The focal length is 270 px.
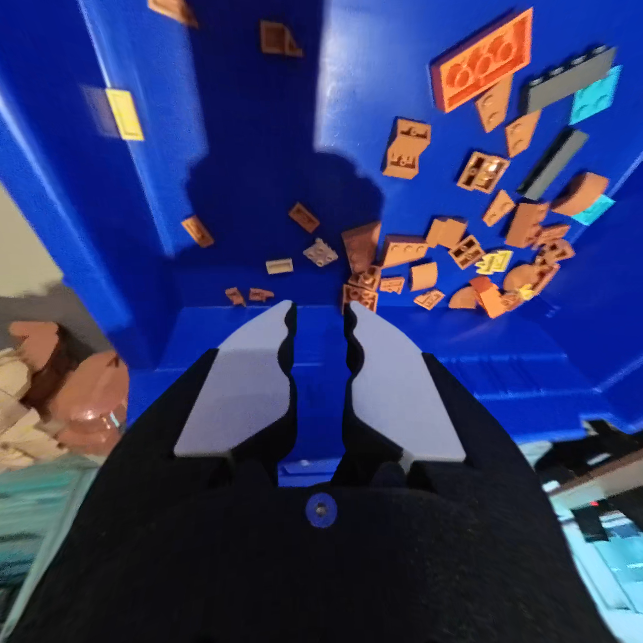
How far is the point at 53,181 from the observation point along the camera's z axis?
0.08 m

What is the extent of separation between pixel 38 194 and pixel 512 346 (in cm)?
25.4

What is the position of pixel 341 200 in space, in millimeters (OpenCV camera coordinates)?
(11, -64, 144)

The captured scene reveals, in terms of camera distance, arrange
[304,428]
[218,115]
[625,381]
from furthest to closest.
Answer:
[625,381] > [304,428] > [218,115]

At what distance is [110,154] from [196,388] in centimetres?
10.1

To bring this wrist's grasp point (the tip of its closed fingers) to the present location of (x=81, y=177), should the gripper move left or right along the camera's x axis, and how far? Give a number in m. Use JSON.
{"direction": "left", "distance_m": 0.082}

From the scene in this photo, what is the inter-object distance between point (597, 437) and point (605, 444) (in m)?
0.06

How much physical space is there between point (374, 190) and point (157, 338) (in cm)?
14.2

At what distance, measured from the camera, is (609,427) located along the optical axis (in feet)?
4.47

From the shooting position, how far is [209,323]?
0.17 metres

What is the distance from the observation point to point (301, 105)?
0.11m

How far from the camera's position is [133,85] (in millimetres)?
104

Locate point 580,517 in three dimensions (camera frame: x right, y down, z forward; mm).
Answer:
(3450, 2611, 3593)

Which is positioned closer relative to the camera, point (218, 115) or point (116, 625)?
point (116, 625)

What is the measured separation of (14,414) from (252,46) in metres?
0.20

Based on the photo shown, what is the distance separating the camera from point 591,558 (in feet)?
14.69

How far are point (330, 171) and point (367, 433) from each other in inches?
4.78

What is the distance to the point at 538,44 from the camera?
0.360 feet

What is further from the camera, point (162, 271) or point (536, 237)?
point (536, 237)

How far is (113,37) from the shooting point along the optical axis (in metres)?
0.09

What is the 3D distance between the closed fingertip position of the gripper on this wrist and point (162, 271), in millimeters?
91

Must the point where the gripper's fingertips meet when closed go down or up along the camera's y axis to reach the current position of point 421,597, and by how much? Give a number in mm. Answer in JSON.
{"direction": "down", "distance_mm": 50}

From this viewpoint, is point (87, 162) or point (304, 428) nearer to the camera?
point (87, 162)

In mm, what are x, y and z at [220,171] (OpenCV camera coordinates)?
(-48, -71, 127)

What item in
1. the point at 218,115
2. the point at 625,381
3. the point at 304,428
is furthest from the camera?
the point at 625,381

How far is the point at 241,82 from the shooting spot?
0.350 feet

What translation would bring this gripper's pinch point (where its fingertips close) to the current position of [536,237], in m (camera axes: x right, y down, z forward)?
(0.137, -0.045, 0.027)
